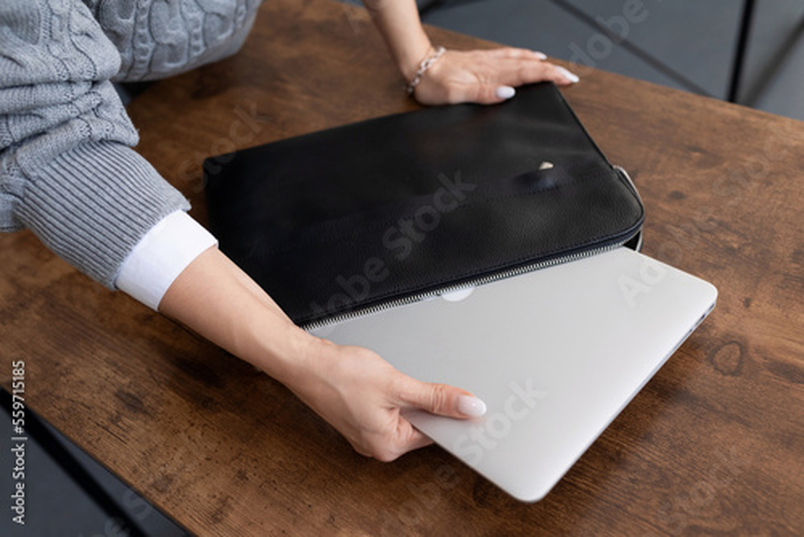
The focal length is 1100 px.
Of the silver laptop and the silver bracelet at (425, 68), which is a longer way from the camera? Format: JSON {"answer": "silver bracelet"}
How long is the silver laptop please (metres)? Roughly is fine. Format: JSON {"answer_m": 0.29}
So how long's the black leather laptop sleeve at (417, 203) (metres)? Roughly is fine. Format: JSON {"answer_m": 0.34}
